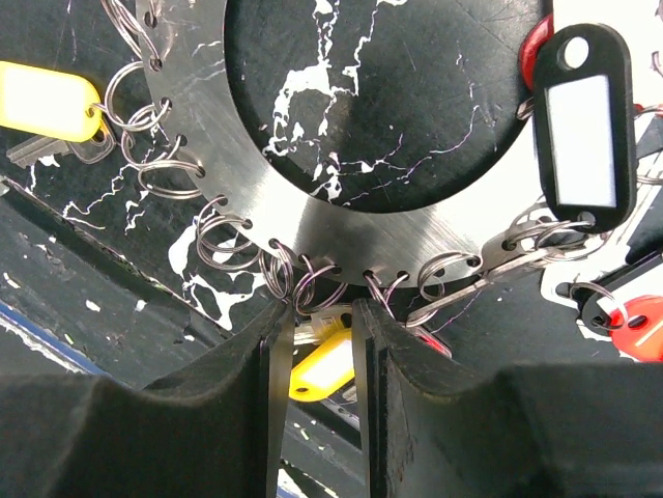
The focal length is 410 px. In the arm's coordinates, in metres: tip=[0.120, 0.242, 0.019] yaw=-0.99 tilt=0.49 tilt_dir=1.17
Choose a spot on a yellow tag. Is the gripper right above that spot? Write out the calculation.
Yellow tag: pixel (45, 103)
Where the gripper would land: (314, 291)
Error right in the image ≈ -0.096 m
Error up in the image ≈ 0.064 m
Image right, in the arm's axes = (cos(yaw), sin(yaw)) = (cos(-0.99), sin(-0.99)) = (0.549, -0.836)
Image up, in the arm's axes = (-sin(yaw), cos(yaw)) = (0.836, 0.549)
Move = error right * image right + error up * image up = -0.096 * (0.549, -0.836) + 0.064 * (0.836, 0.549) = (0.001, 0.115) m
Target = tip + move = (0.120, 0.242) + (0.001, 0.115) = (0.121, 0.357) m
Distance to move = sqrt(0.001^2 + 0.115^2) = 0.115 m
Lined up (within 0.02 m)? 0.115 >= 0.02, so no
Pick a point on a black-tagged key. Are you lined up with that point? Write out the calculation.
Black-tagged key: pixel (583, 87)
Where the gripper would land: (314, 291)
Error right in the image ≈ 0.070 m
Error up in the image ≈ 0.075 m
Image right, in the arm's axes = (cos(yaw), sin(yaw)) = (cos(-0.99), sin(-0.99)) = (0.549, -0.836)
Image up, in the arm's axes = (-sin(yaw), cos(yaw)) = (0.836, 0.549)
Move = error right * image right + error up * image up = 0.070 * (0.549, -0.836) + 0.075 * (0.836, 0.549) = (0.101, -0.017) m
Target = tip + move = (0.120, 0.242) + (0.101, -0.017) = (0.221, 0.225) m
Distance to move = sqrt(0.101^2 + (-0.017)^2) = 0.102 m
Lined up (within 0.02 m)? 0.102 >= 0.02, so no
